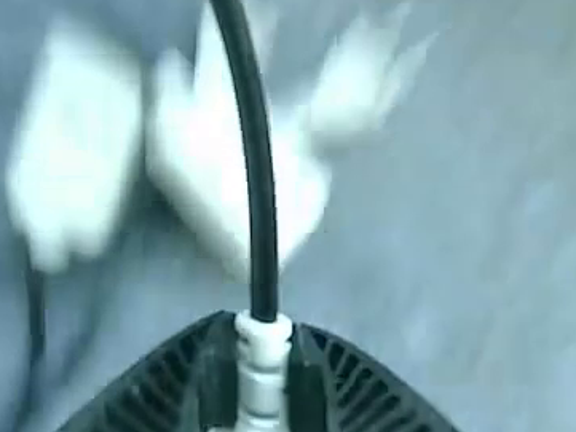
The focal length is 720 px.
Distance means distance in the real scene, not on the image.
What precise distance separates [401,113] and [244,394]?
0.418 ft

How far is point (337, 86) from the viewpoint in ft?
0.732

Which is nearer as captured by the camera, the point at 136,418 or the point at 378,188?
the point at 136,418

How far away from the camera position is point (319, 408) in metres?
0.116

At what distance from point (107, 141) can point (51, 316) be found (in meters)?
0.055

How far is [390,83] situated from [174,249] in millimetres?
84

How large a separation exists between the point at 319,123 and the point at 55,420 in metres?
0.116

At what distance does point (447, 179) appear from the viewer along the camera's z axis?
22.5 cm

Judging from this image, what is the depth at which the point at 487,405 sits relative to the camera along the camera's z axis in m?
0.219

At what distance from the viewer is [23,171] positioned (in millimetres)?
197

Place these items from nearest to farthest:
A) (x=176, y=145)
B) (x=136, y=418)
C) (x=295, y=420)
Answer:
(x=136, y=418)
(x=295, y=420)
(x=176, y=145)

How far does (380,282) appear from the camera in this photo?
221 mm

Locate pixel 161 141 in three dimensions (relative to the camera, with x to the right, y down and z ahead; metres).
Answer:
(-0.035, -0.021, 0.201)

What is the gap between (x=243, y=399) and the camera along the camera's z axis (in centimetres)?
12.3

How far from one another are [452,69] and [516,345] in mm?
89

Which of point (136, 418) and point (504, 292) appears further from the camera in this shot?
point (504, 292)

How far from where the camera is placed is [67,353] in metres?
0.212

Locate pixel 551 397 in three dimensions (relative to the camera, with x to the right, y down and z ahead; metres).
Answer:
(0.082, 0.056, 0.221)

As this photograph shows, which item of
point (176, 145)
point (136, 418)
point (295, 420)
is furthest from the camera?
point (176, 145)

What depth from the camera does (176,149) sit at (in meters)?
0.198

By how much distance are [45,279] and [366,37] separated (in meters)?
0.121

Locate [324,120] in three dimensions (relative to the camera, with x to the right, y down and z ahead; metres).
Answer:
(0.011, -0.030, 0.222)

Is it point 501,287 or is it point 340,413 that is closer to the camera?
point 340,413
